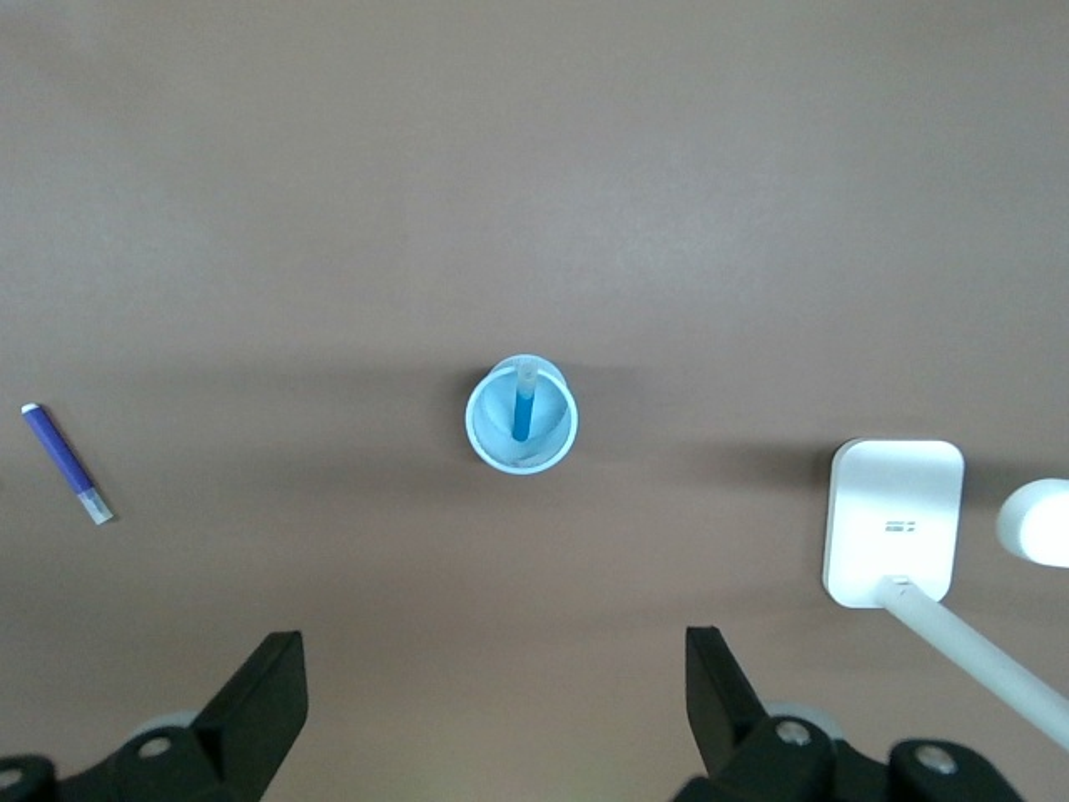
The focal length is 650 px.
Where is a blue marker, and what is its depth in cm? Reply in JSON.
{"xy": [35, 413], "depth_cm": 61.7}
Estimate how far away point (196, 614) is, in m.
0.660
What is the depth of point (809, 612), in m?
0.645
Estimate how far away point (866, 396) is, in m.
0.606
